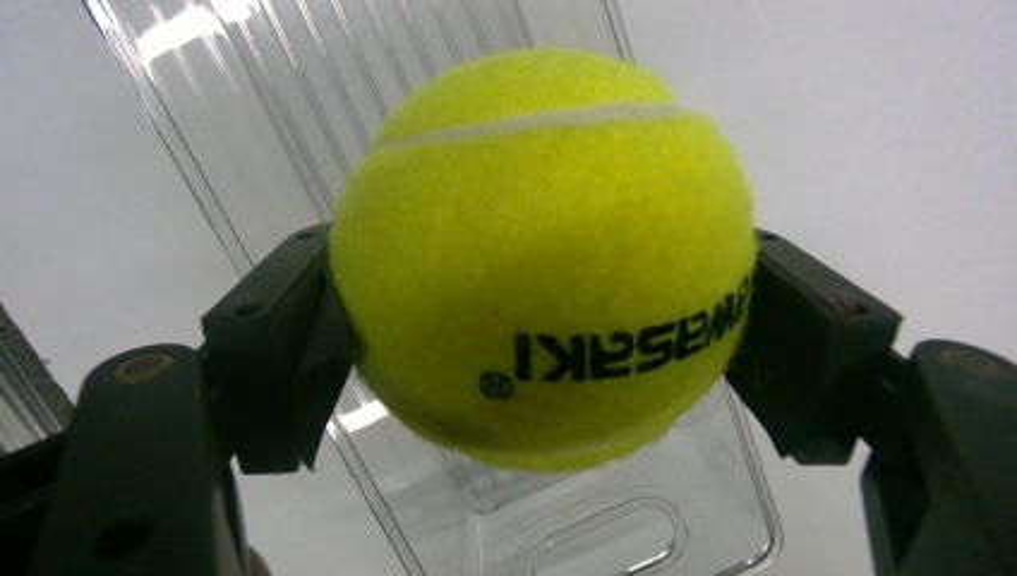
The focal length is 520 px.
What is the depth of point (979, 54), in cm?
19.9
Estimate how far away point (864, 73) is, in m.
0.20
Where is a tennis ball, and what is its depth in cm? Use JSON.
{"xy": [540, 248], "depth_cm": 5.3}
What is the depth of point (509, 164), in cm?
5.4
